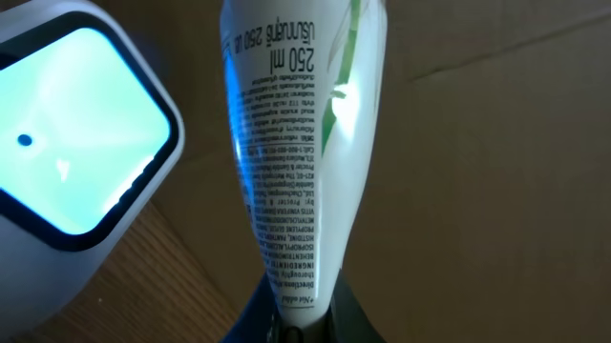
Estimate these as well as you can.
Query: Compute the depth of pixel (537, 276) in camera coordinates.
Result: 341 millimetres
Query: From where this photo was taken, how far away is pixel (261, 290)?
Result: 75 millimetres
Query: Camera-to-pixel (156, 132) range?
Result: 155 millimetres
Query: Pixel (57, 139) or pixel (196, 146): which one is nearer the camera?
Result: pixel (57, 139)
